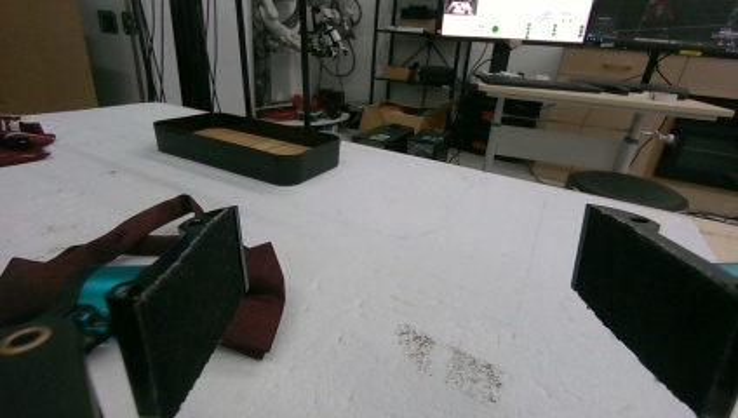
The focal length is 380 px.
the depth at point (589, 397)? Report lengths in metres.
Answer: About 0.160 m
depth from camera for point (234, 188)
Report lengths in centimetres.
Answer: About 34.1 cm
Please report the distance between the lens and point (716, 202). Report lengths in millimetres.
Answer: About 2105 mm
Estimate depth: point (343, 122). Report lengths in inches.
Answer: About 128.0 in
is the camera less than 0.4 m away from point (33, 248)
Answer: Yes
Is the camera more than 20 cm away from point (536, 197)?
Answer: Yes
